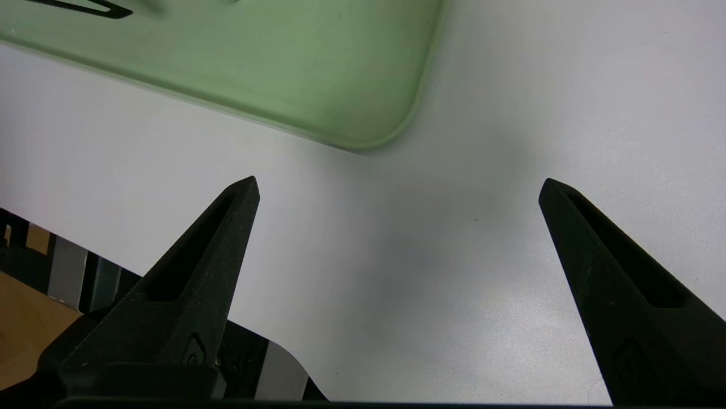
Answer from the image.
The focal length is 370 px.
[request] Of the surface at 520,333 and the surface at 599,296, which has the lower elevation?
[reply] The surface at 520,333 is lower.
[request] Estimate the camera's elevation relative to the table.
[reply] The camera is at 210 mm.
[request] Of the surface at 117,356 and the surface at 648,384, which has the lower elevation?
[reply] It's the surface at 648,384.
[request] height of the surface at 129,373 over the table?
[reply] It's 170 mm up.
